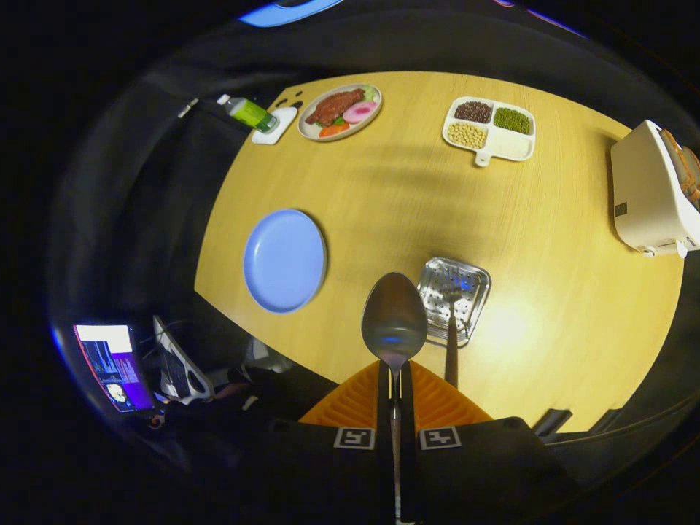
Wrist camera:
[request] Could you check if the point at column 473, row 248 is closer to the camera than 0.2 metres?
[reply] no
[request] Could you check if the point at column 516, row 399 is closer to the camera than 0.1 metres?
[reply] no
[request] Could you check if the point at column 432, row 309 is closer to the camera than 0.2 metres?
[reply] no
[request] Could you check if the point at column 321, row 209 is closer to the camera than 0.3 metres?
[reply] no
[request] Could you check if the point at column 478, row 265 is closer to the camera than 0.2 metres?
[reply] no
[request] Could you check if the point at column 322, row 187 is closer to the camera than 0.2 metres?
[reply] no
